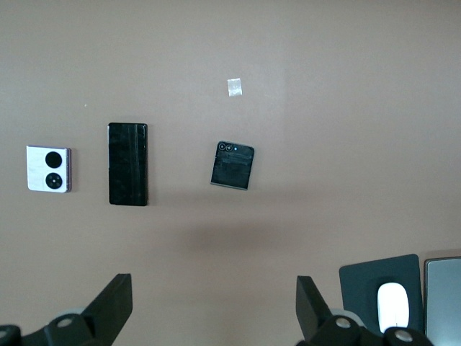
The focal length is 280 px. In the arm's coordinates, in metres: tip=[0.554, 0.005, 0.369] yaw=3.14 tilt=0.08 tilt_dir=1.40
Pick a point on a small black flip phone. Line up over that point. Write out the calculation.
Small black flip phone: pixel (233, 166)
Spot straight below the gripper: (230, 175)
Gap right in the image ≈ 0.007 m
Gap up in the image ≈ 0.018 m
Image right, in the arm's axes = (cos(yaw), sin(yaw)) = (cos(3.14), sin(3.14)) = (-1.000, 0.002)
Image up, in the arm's axes = (-sin(yaw), cos(yaw)) = (-0.002, -1.000)
Move = gap right · image right + gap up · image up = 0.007 · (-1.000, 0.002) + 0.018 · (-0.002, -1.000) = (-0.007, -0.018) m
Goal = tip + move = (0.554, 0.005) + (-0.007, -0.018) = (0.547, -0.013) m
Distance to move = √((-0.007)² + (-0.018)²) = 0.019 m
Lined up to begin with (within 0.02 m)? 0.019 < 0.02, so yes
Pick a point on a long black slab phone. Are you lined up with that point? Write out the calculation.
Long black slab phone: pixel (128, 164)
Spot straight below the gripper: (230, 175)
Gap right in the image ≈ -0.190 m
Gap up in the image ≈ 0.026 m
Image right, in the arm's axes = (cos(yaw), sin(yaw)) = (cos(3.14), sin(3.14)) = (-1.000, 0.002)
Image up, in the arm's axes = (-sin(yaw), cos(yaw)) = (-0.002, -1.000)
Move = gap right · image right + gap up · image up = -0.190 · (-1.000, 0.002) + 0.026 · (-0.002, -1.000) = (0.190, -0.026) m
Goal = tip + move = (0.554, 0.005) + (0.190, -0.026) = (0.744, -0.021) m
Distance to move = √(0.190² + (-0.026)²) = 0.192 m
Lined up (within 0.02 m)? 0.192 ≥ 0.02, so no
